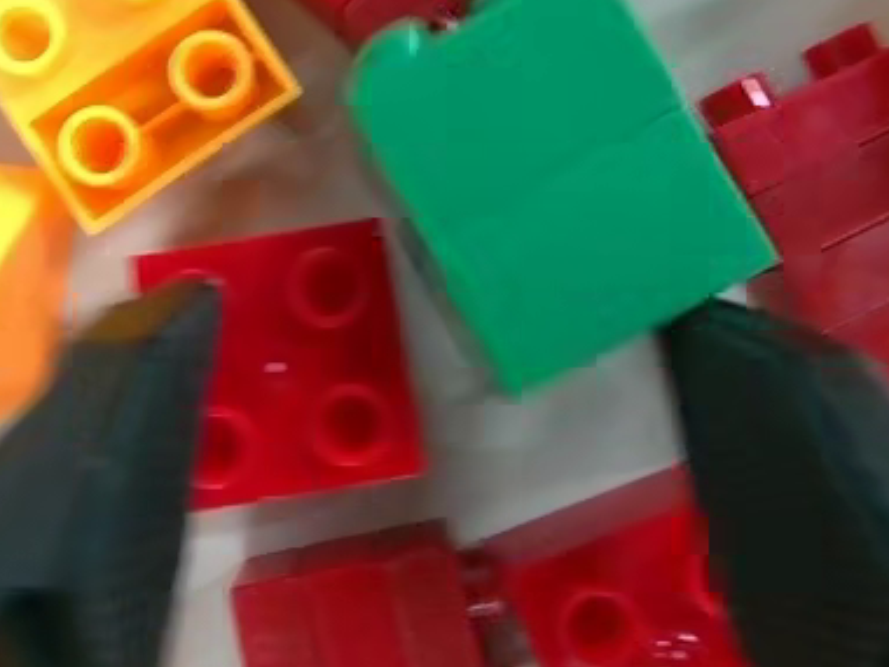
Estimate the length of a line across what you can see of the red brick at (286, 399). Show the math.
Actual size ≈ 3.0 cm
Edges: (255, 236), (304, 494)
Apparent size = sqrt((304 - 255)^2 + (494 - 236)^2) = 263 px
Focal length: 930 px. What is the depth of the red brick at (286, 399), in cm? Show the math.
Depth = focal length * actual size / apparent size = 930 * 3.0 / 263 = 10.6 cm
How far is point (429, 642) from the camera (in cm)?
10.4
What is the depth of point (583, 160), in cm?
9.2
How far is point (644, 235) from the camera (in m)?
0.091
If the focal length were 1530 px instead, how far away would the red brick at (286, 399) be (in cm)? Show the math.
Depth = focal length * actual size / apparent size = 1530 * 3.0 / 263 = 17.5 cm
